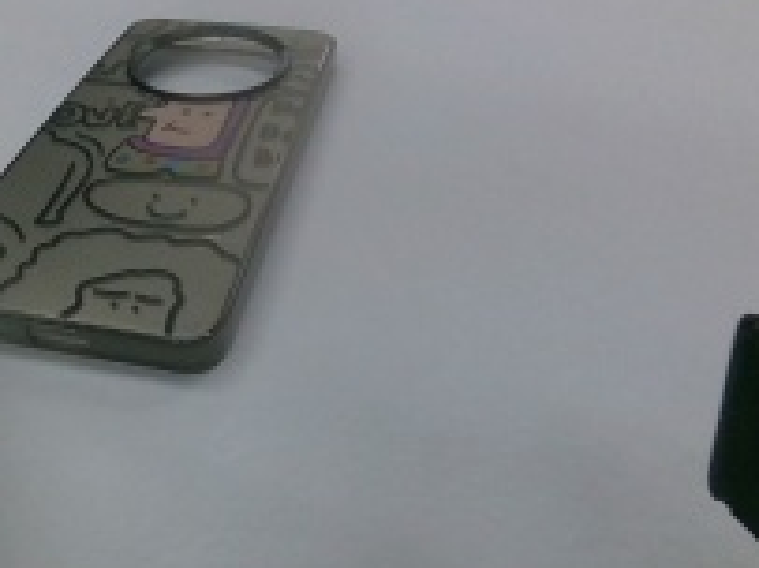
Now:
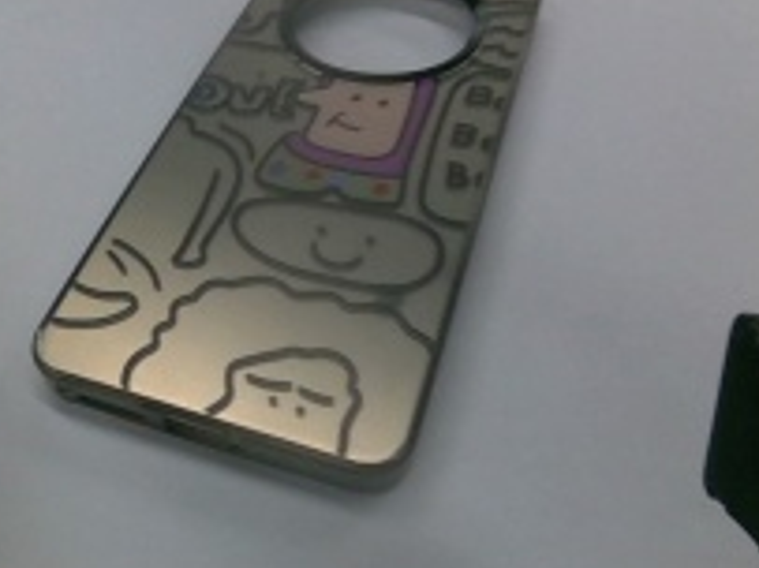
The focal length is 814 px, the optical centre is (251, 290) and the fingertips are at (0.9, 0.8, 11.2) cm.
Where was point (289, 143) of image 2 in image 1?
[132, 143]
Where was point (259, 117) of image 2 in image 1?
[108, 127]
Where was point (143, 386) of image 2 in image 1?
[9, 304]
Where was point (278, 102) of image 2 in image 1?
[124, 117]
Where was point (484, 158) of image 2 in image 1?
[284, 146]
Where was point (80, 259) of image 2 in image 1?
out of view
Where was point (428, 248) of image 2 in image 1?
[239, 202]
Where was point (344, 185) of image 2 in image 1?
[174, 167]
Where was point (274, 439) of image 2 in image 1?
[114, 330]
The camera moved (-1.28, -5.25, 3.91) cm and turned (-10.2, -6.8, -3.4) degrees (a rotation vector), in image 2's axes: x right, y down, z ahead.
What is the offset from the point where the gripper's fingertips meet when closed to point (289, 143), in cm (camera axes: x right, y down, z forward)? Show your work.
Same point in image 1: (132, 143)
Lens distortion: small
With the camera's turn undone = (132, 143) rotated by (10.2, 6.8, 3.4) degrees = (240, -15)
Parallax in y = -15 − 143 = -158 px
Pixels from centre = -15 − 290 = -305 px
Depth = (focal length × move down − pixels from centre × move ahead) / parallax = (814 × (-5.25) − (-305) × 3.91) / (-158) = (-4273.5 − (-1192.55)) / (-158) = -3080.95 / (-158) = 19.5 cm
Right of the camera = (x − centre x) × depth / focal length = (289 − 251) × 19.5 / 814 = 0.9 cm
Down from the camera = (y − centre y) × depth / focal length = (143 − 290) × 19.5 / 814 = -3.5 cm
From the fingertips = (right, down, depth) − fingertips = (0.9, -3.5, 19.5) − (0.9, 0.8, 11.2) = (0.0, -4.3, 8.3) cm
Between the fingers? no
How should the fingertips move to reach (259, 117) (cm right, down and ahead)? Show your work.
Same point in image 1: (108, 127)
Lens distortion: small
With the camera's turn undone = (108, 127) rotated by (10.2, 6.8, 3.4) degrees = (216, -34)
Parallax in y = -34 − 117 = -151 px
Pixels from centre = -34 − 290 = -324 px
Depth = (focal length × move down − pixels from centre × move ahead) / parallax = (814 × (-5.25) − (-324) × 3.91) / (-151) = (-4273.5 − (-1266.84)) / (-151) = -3006.66 / (-151) = 19.9 cm
Right of the camera = (x − centre x) × depth / focal length = (259 − 251) × 19.9 / 814 = 0.2 cm
Down from the camera = (y − centre y) × depth / focal length = (117 − 290) × 19.9 / 814 = -4.2 cm
From the fingertips = (right, down, depth) − fingertips = (0.2, -4.2, 19.9) − (0.9, 0.8, 11.2) = (-0.7, -5.0, 8.7) cm
Between the fingers? no
